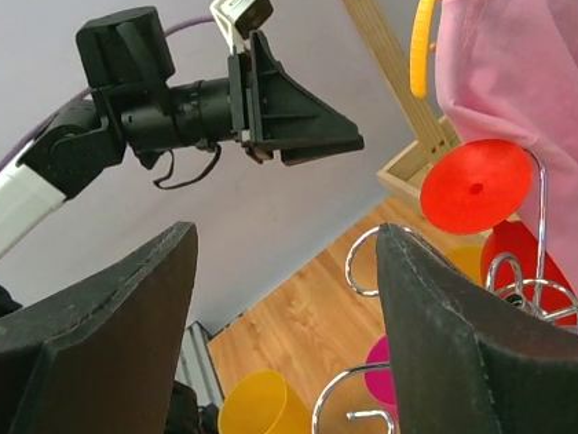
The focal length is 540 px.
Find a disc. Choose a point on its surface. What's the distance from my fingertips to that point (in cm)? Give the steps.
Where the fingertips would meet: pixel (285, 236), depth ~ 14.9 cm
Disc: pixel (475, 186), depth ~ 35.0 cm
Forward = object depth - fingertip depth = 35.0 - 14.9 = 20.1 cm
Right of the fingertips ~ 11.6 cm
Down from the fingertips ~ -0.6 cm
Straight-line distance = sqrt(forward**2 + right**2 + down**2) = sqrt(20.1**2 + 11.6**2 + (-0.6)**2) = 23.2 cm
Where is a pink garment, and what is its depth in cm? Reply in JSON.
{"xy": [558, 53], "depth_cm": 35.4}
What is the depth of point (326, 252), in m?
0.95
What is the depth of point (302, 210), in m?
1.01
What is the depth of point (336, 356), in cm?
76.5
